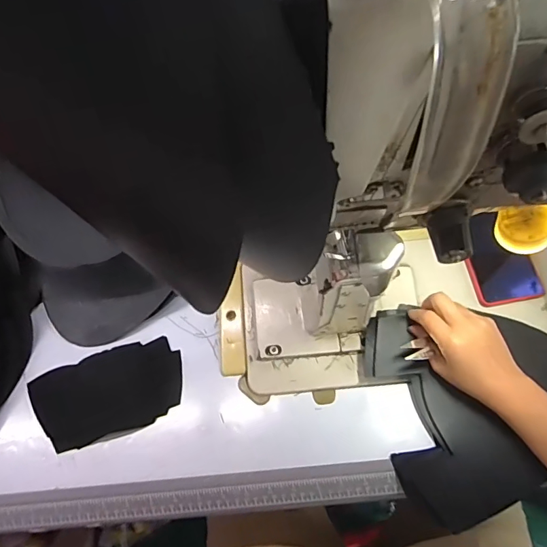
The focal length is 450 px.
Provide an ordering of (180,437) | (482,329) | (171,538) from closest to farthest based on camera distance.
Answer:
1. (482,329)
2. (180,437)
3. (171,538)

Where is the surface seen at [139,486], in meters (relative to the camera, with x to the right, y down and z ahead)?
(-0.142, 0.227, 0.476)

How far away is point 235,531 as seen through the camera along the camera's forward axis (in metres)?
0.550

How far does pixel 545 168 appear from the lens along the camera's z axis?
0.179 metres

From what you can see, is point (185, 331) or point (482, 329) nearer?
point (482, 329)

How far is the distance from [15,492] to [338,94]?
526mm

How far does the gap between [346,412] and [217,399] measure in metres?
0.149

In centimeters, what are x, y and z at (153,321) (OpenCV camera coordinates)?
(-15.1, 6.2, 57.4)

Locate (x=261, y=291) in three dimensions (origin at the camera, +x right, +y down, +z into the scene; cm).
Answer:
(-1.4, 2.2, 55.8)

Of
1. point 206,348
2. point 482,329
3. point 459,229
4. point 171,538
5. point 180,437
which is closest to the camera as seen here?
point 459,229

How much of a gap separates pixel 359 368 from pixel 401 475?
120 mm

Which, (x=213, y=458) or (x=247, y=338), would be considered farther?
(x=247, y=338)

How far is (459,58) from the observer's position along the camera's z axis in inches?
5.16

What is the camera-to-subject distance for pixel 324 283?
1.329 ft

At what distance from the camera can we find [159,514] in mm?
474

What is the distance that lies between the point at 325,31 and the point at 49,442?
0.521 metres

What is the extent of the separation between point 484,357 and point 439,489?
145 millimetres

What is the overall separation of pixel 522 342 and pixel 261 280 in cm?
31.5

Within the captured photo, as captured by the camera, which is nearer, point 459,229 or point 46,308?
point 459,229

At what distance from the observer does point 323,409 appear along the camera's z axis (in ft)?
1.649

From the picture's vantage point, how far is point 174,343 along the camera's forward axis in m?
0.554

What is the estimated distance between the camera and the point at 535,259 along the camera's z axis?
54.2 cm

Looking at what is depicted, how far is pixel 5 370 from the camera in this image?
0.530m
